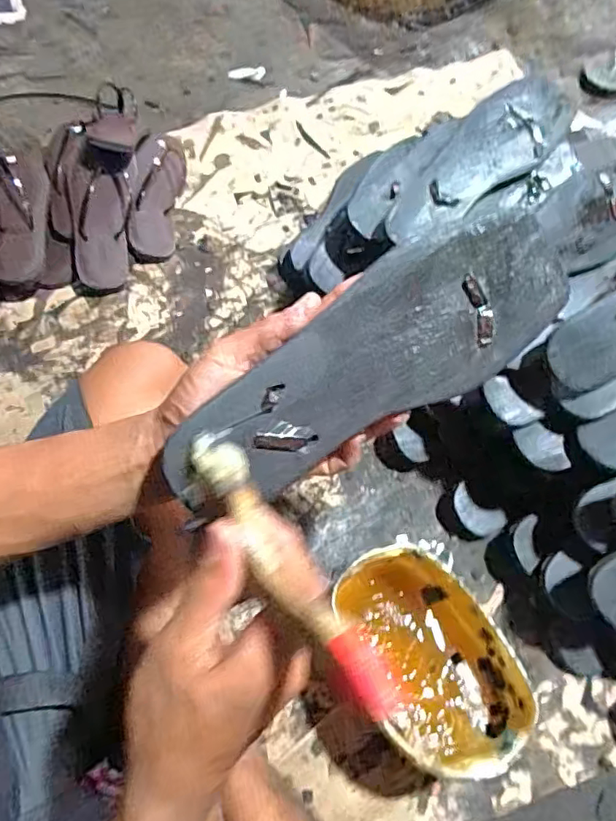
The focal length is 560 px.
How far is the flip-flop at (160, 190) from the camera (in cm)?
87.8
